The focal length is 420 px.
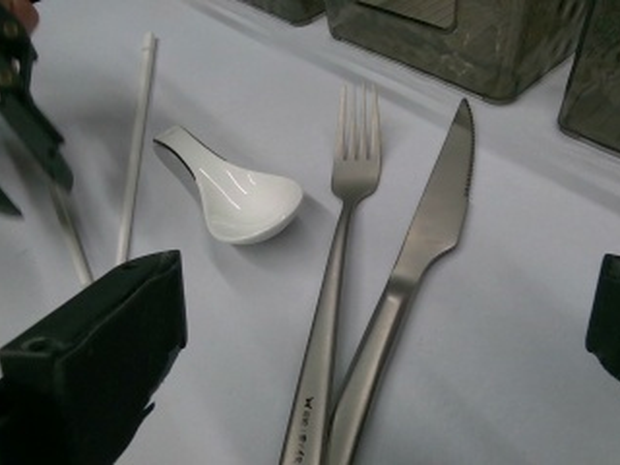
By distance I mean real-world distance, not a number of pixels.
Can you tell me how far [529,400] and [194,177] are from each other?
17.2cm

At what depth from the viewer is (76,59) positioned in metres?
0.36

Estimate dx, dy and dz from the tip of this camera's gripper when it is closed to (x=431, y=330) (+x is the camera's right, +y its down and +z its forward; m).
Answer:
(0.026, 0.029, 0.037)

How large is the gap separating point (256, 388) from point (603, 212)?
0.15 metres

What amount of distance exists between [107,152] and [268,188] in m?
0.13

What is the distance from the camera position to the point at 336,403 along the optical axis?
0.14 metres

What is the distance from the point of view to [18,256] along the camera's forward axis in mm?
223

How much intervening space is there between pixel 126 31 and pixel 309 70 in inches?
7.93

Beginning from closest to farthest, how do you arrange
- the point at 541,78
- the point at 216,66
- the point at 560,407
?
the point at 560,407, the point at 541,78, the point at 216,66

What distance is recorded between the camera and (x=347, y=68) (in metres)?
0.27

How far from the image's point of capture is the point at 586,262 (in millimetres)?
150

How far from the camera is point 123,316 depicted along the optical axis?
0.07m

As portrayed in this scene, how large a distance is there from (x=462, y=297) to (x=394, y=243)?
37 millimetres

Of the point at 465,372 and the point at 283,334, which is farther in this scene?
the point at 283,334

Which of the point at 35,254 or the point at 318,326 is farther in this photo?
the point at 35,254

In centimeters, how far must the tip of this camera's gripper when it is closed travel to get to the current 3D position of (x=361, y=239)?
7.0

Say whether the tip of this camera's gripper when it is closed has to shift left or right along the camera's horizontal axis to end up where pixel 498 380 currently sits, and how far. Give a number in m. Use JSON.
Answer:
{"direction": "right", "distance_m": 0.044}

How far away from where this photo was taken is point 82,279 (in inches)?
7.94

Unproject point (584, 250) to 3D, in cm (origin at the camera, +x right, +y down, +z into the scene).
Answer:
(10.5, 0.7, 15.3)

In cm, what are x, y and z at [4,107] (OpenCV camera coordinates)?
(-12.8, -5.3, 18.7)

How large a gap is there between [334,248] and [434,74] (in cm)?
13.1

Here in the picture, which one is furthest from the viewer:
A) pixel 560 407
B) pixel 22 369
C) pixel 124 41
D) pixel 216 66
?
pixel 124 41

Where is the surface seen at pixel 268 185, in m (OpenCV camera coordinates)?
(-0.019, -0.022, 0.194)

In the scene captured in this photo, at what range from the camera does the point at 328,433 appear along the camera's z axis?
13.2cm

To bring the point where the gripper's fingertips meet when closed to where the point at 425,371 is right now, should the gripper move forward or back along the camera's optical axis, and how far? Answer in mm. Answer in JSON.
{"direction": "forward", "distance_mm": 29}

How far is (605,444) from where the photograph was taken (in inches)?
4.50
